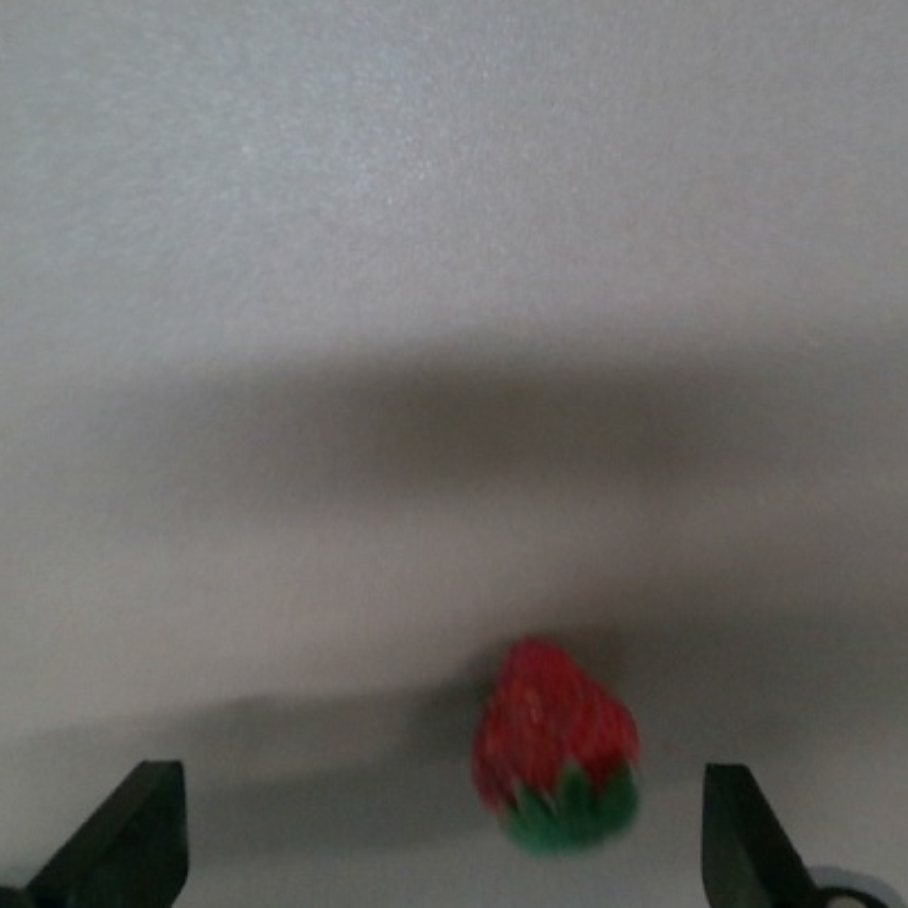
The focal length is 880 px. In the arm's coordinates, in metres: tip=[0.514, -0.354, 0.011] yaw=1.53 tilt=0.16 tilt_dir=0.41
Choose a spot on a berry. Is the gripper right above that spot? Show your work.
Berry: pixel (554, 746)
Where the gripper would land: (445, 734)
Error right in the image ~ 0.020 m
Error up in the image ~ 0.008 m
Image right, in the arm's axes = (cos(yaw), sin(yaw)) = (cos(1.53), sin(1.53)) = (0.041, 0.999)
Image up, in the arm's axes = (-sin(yaw), cos(yaw)) = (-0.999, 0.041)
Move = error right * image right + error up * image up = 0.020 * (0.041, 0.999) + 0.008 * (-0.999, 0.041) = (-0.007, 0.020) m
Target = tip + move = (0.514, -0.354) + (-0.007, 0.020) = (0.507, -0.334) m
Distance to move = sqrt((-0.007)**2 + 0.020**2) = 0.021 m
Lined up (within 0.02 m)? 0.021 >= 0.02, so no
